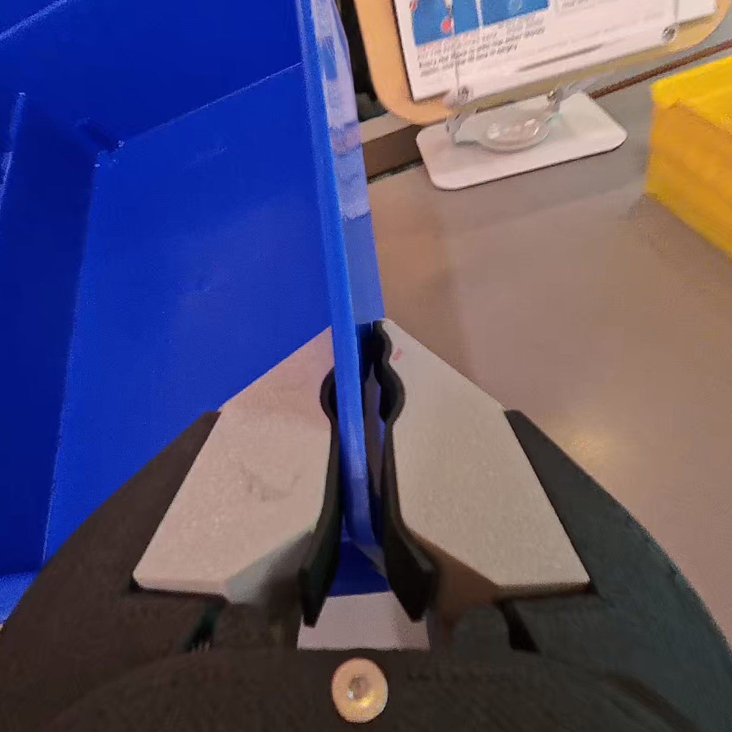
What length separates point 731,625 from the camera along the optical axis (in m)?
0.247

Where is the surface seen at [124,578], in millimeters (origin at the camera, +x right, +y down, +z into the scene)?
(-34, 30, 65)

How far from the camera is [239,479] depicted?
0.080 meters

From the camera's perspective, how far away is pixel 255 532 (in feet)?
0.233

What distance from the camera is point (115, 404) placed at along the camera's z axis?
0.777ft

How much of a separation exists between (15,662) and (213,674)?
26 mm

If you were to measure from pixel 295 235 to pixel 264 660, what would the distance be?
210 mm

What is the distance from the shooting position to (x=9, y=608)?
155 mm

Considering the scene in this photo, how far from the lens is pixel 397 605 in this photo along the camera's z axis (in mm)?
288

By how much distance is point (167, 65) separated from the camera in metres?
0.265

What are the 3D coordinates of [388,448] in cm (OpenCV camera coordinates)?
(0.4, 1.6, 8.8)

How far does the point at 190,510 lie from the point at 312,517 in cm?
2.0

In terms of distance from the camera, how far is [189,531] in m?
0.071

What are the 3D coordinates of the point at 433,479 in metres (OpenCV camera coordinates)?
(0.012, 0.019, 0.080)

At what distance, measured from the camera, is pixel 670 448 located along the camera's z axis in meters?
0.311
